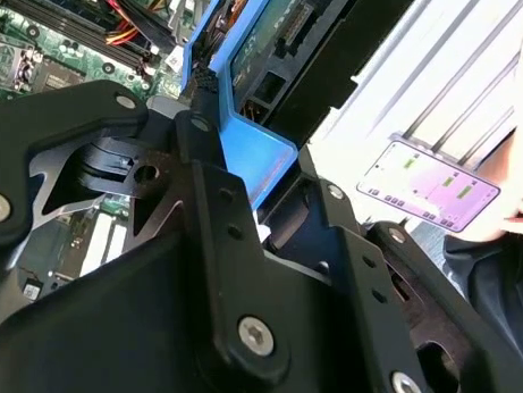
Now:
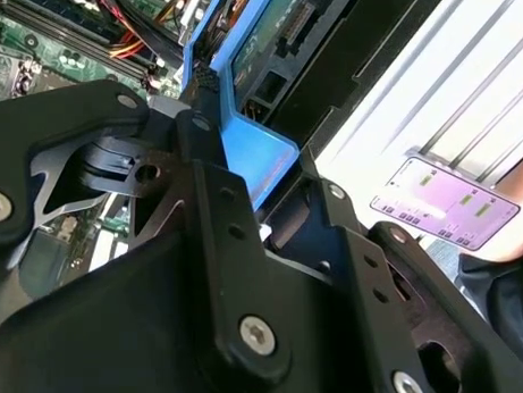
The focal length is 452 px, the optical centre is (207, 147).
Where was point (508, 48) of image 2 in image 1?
[484, 35]
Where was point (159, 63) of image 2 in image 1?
[153, 50]
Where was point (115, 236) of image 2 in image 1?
[113, 220]
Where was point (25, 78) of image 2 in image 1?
[27, 67]
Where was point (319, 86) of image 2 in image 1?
moved
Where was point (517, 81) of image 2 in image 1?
[493, 67]
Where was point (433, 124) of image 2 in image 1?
[415, 109]
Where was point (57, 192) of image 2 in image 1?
on the gripper
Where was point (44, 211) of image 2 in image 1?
on the gripper
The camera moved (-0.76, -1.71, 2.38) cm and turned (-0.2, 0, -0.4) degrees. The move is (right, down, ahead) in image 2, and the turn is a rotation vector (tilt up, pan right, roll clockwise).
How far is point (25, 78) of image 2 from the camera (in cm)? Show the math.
Same point in image 1: (27, 67)
Lens distortion: small
With the camera's turn undone = (27, 67) rotated by (0.2, 0, 0.4) degrees = (27, 64)
Shift in y = 64 - 78 = -14 px
Pixels from centre = 64 - 147 = -83 px
Depth = (focal length × move down - pixels from centre × move ahead) / shift = (452 × (-1.71) - (-83) × 2.38) / (-14) = (-772.92 - (-197.54)) / (-14) = -575.38 / (-14) = 41.1 cm
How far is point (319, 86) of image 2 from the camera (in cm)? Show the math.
Same point in image 1: it moved, so can't triangulate
Depth by eye ≈ 13.0 cm
